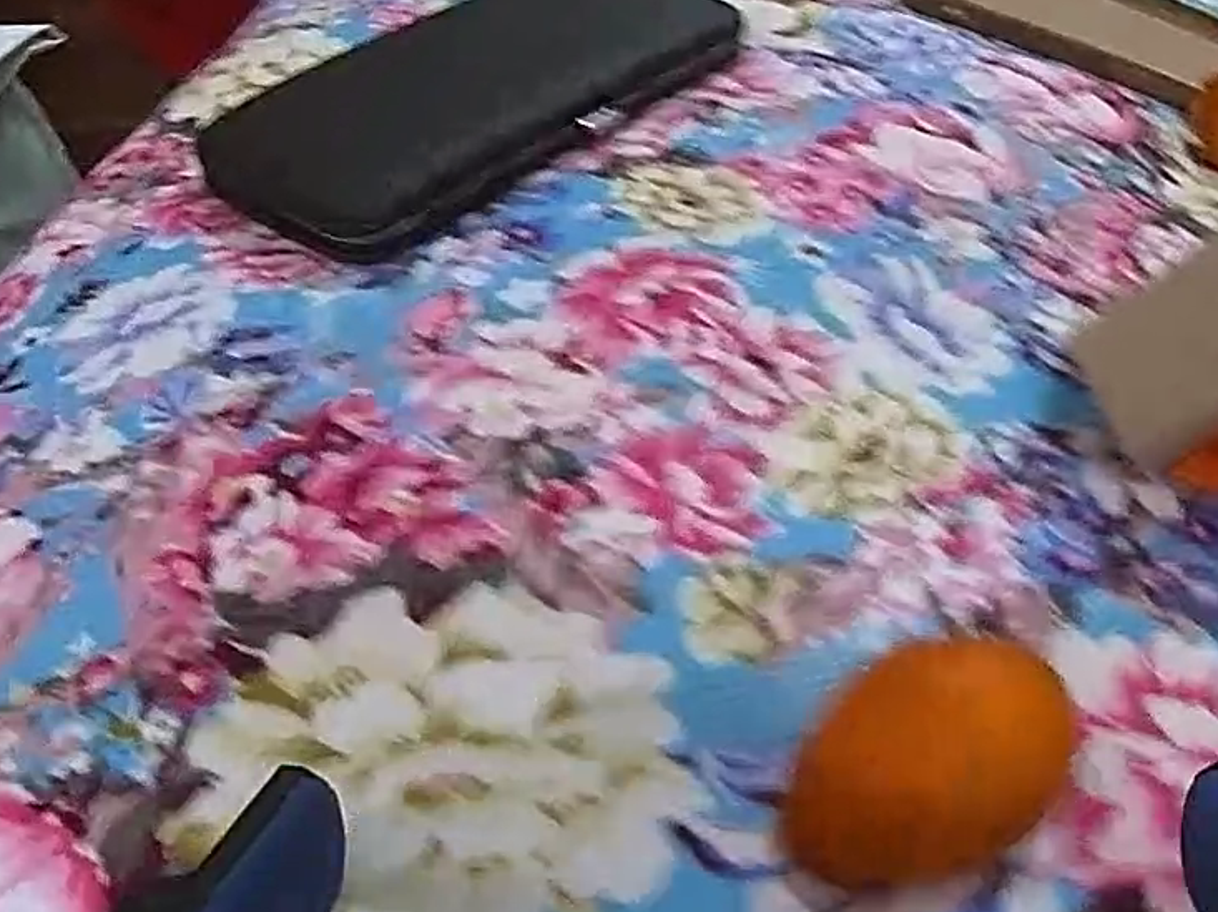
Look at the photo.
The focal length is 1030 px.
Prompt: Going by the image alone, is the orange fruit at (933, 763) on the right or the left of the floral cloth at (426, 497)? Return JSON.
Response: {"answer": "right"}

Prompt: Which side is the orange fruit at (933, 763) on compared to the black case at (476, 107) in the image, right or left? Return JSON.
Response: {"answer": "right"}

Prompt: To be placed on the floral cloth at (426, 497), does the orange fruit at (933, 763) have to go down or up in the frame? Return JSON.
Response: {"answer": "up"}

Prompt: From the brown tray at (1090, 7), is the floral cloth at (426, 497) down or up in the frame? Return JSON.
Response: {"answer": "down"}

